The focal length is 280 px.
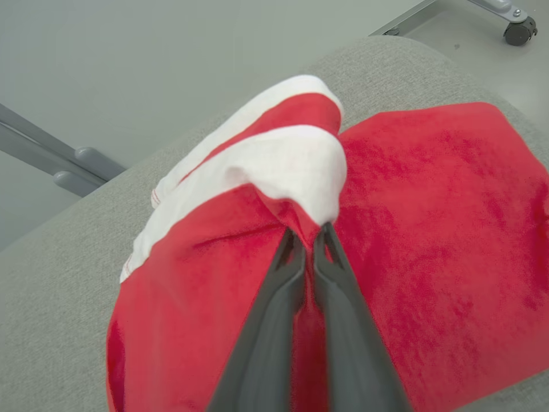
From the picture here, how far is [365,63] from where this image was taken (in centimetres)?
21.3

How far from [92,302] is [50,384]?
0.06 m

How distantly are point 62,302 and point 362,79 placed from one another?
27.6 centimetres

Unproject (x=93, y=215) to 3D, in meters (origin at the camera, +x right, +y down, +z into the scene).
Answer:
(-0.146, 0.008, 0.237)

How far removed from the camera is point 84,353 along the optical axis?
19.1 cm

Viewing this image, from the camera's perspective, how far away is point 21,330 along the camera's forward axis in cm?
21.6

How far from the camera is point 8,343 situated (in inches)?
8.48

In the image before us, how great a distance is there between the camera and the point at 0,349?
0.22m

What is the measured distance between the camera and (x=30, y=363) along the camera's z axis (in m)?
0.20

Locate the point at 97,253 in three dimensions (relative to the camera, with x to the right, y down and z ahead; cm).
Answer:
(-13.2, 3.5, 21.9)

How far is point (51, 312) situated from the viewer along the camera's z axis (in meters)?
0.21

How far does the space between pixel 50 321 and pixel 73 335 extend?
0.088 ft

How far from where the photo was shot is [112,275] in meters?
0.21

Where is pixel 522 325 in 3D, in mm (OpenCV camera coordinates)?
(108, 52, 112)

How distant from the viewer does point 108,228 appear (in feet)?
0.74

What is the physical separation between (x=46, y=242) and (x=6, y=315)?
61mm
